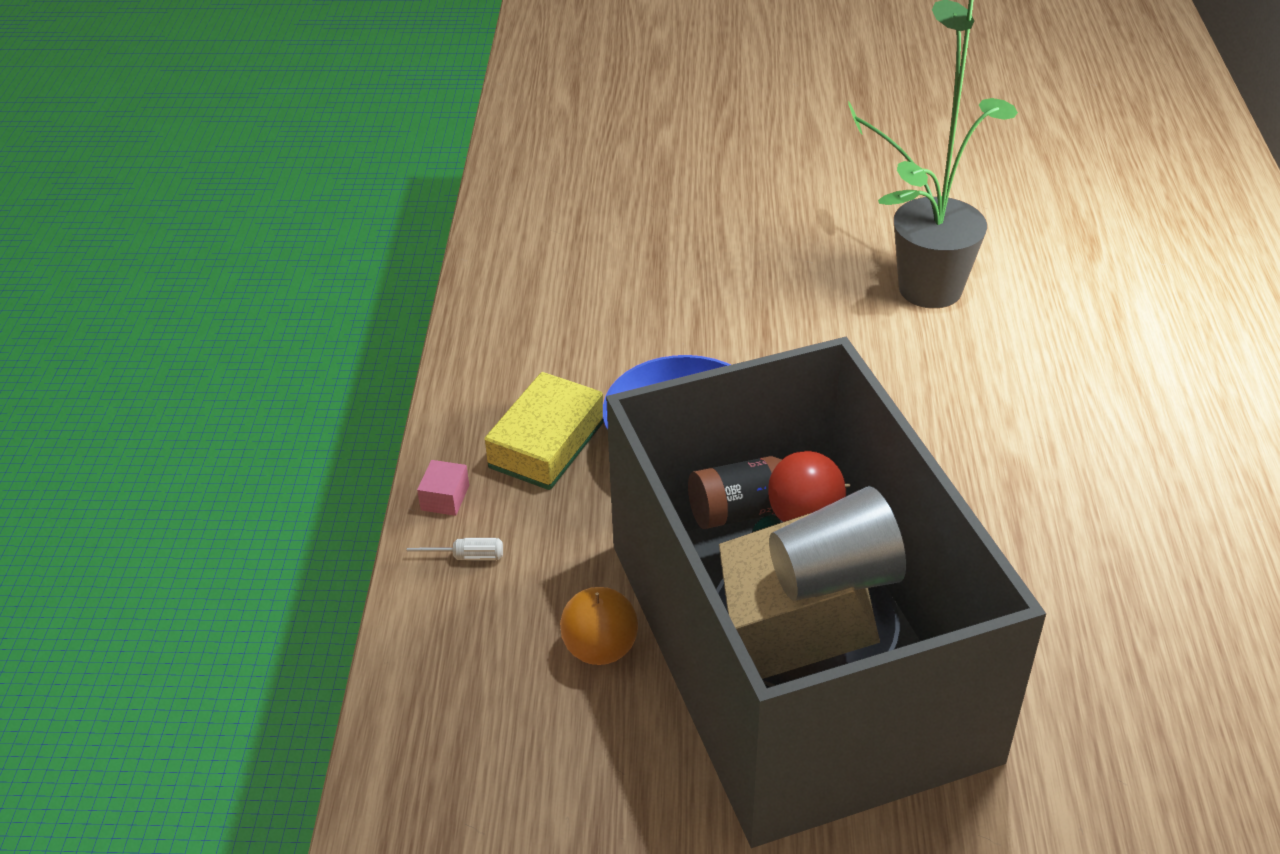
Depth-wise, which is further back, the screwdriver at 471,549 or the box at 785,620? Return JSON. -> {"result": "screwdriver"}
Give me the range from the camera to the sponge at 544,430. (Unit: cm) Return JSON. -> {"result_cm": 126.1}
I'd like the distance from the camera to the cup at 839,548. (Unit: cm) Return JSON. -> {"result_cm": 97.9}
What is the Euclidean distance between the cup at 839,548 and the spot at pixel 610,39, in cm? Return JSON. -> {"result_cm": 105.7}
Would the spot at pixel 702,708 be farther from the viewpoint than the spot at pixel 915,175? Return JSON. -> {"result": false}
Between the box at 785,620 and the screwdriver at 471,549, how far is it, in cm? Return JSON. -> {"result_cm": 30.2}
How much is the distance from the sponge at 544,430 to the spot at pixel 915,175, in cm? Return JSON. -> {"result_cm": 41.4}
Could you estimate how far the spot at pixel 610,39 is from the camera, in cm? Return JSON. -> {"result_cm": 184.7}
